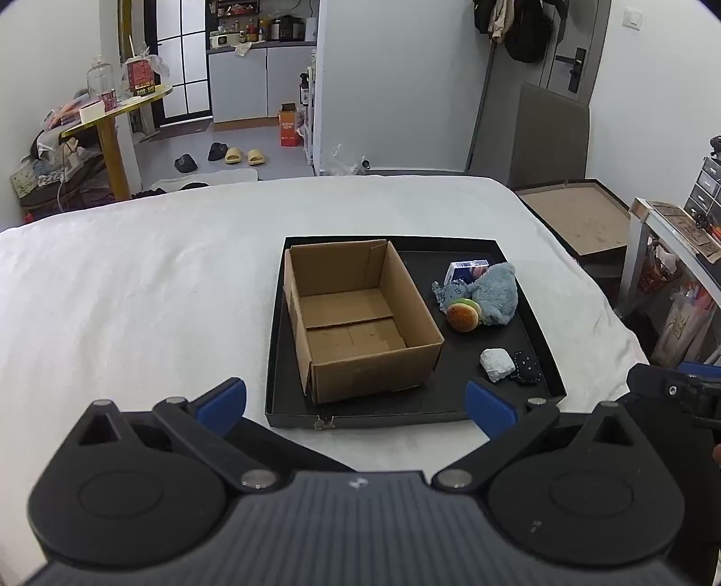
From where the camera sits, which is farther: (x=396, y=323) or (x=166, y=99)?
(x=166, y=99)

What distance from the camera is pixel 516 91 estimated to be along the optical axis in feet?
3.855

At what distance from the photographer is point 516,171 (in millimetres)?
852

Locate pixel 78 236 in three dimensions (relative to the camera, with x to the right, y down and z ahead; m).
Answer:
(-0.651, -0.149, 0.575)

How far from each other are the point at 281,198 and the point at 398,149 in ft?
3.662

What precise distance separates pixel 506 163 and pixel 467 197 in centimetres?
87.0

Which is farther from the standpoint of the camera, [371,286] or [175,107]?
[175,107]

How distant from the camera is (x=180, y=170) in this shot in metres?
1.680

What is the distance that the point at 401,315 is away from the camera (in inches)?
16.75

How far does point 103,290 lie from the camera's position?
0.471 m

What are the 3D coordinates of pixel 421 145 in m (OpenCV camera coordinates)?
(0.340, -0.805, 1.604)

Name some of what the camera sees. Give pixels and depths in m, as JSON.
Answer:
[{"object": "black tray", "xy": [406, 410], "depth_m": 0.366}, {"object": "blue plush", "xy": [491, 293], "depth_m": 0.438}, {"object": "cardboard box", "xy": [361, 316], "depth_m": 0.449}]

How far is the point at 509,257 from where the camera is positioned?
0.596 metres

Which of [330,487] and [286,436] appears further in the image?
[286,436]

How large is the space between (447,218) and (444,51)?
3.847 ft

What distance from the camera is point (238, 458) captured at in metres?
0.061

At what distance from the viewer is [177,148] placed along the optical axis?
6.506ft

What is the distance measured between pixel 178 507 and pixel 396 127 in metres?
1.728
